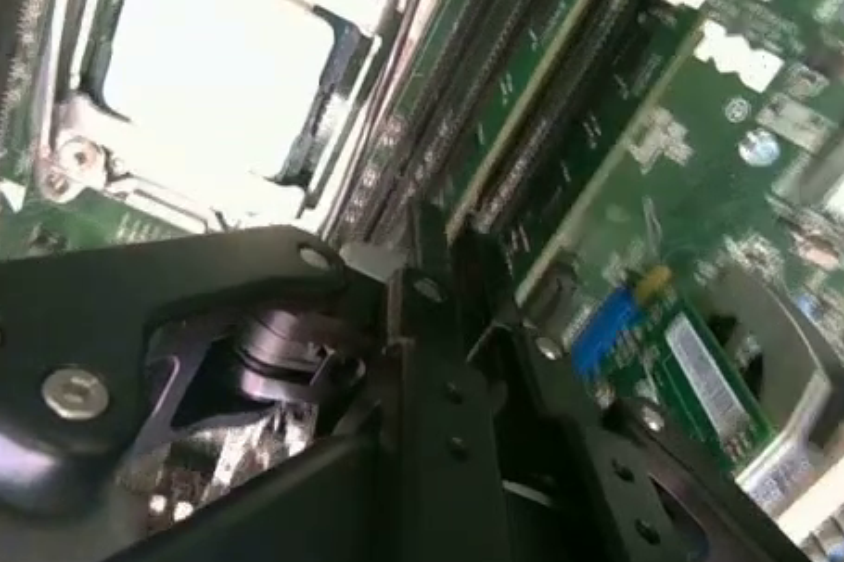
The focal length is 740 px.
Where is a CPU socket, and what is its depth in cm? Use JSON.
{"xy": [242, 19], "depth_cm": 15.5}
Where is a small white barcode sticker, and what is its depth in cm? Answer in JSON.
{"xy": [724, 412], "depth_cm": 13.9}
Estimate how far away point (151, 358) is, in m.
0.087
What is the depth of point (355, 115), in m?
0.168
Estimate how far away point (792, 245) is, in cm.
18.3
